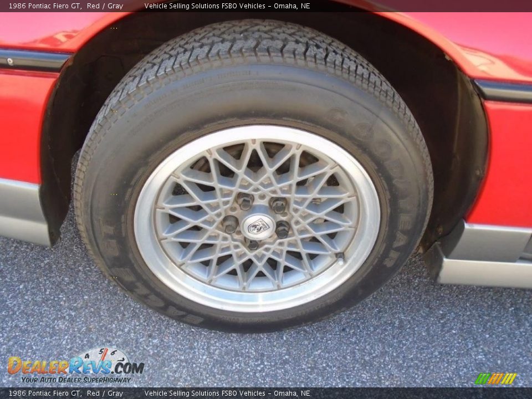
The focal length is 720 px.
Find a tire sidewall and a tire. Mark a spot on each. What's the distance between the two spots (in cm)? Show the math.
Tire sidewall: pixel (234, 108), depth ≈ 113.4 cm
Tire: pixel (234, 108), depth ≈ 113.4 cm
Gap across the image ≈ 0.0 cm
Depth gap = 113.4 − 113.4 = 0.0 cm
Distance = √(gap across the image² + depth gap²) = √(0.0² + 0.0²) = 0.0 cm
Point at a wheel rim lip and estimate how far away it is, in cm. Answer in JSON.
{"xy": [255, 297], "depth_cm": 137.5}
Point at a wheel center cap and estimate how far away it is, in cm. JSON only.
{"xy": [258, 226], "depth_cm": 129.5}
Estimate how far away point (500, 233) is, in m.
1.24
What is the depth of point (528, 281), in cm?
131.0
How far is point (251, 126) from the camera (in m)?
1.16
